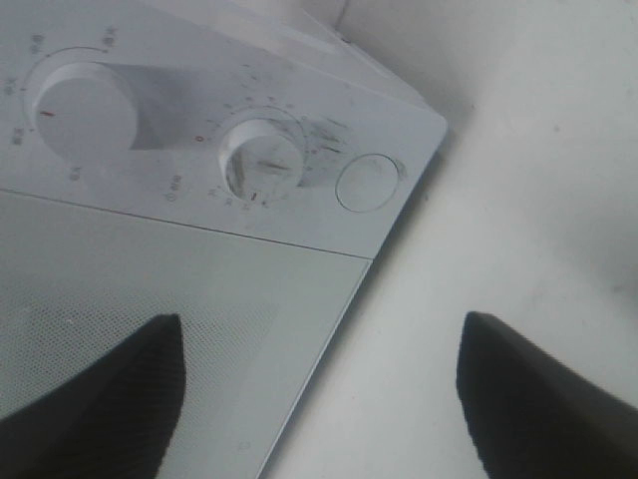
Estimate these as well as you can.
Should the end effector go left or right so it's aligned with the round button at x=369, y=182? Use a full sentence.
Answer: Horizontally, the round button at x=369, y=182 is offset from the gripper to the right.
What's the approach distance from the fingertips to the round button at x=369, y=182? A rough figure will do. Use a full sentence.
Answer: Measured along the approach axis, the fingertips are short of the round button at x=369, y=182 by 15 centimetres.
